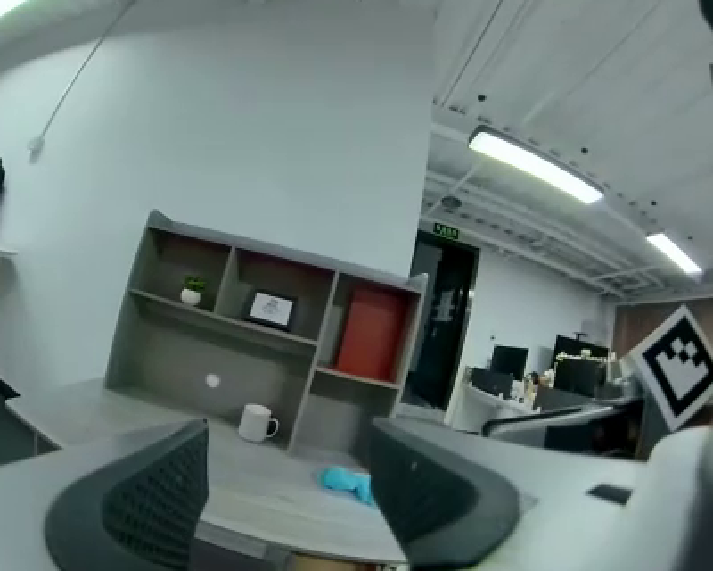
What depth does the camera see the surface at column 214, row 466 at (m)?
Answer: ~0.498 meters.
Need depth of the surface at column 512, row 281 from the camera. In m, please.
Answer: ~3.937 meters.
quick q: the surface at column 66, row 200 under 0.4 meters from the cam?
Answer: No.
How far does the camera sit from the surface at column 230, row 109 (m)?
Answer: ~0.914 meters.
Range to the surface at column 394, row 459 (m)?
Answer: ~0.081 meters.
